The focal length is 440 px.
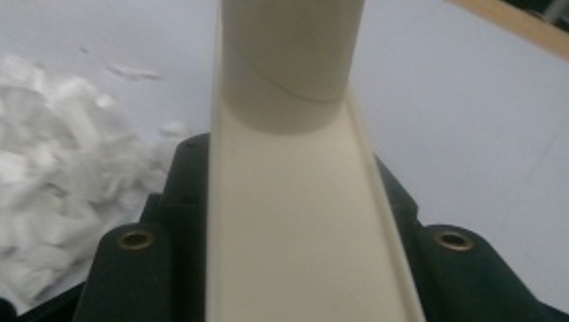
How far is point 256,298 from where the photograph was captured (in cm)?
6.8

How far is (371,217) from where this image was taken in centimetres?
8.1

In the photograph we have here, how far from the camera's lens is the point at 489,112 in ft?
0.942

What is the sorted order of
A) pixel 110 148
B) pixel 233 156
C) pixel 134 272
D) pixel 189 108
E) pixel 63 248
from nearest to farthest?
1. pixel 134 272
2. pixel 233 156
3. pixel 63 248
4. pixel 110 148
5. pixel 189 108

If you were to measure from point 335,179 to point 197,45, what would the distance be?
204mm

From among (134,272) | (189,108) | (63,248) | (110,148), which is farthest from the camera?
(189,108)

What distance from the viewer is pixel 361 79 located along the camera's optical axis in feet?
0.921

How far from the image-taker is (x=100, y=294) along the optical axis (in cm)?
5.9

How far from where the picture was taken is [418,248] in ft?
0.253

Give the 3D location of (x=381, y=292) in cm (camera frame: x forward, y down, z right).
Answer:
(7.1, 2.1, 1.5)

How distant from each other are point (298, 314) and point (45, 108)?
0.192 meters

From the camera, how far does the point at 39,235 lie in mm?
165

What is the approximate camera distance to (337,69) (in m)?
0.095

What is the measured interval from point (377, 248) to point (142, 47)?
0.721 ft

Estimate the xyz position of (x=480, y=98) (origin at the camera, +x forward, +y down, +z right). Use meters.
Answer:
(0.295, -0.040, 0.124)

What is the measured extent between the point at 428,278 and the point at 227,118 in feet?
0.165

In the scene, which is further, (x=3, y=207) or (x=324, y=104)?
(x=3, y=207)

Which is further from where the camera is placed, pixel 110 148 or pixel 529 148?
pixel 529 148

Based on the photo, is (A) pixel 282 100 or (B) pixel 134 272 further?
(A) pixel 282 100

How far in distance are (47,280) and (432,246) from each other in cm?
14.0

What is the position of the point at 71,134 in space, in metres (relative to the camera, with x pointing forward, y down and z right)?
(0.200, -0.013, -0.102)

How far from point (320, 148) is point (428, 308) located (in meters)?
0.036

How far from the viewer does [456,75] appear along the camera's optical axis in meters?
0.307
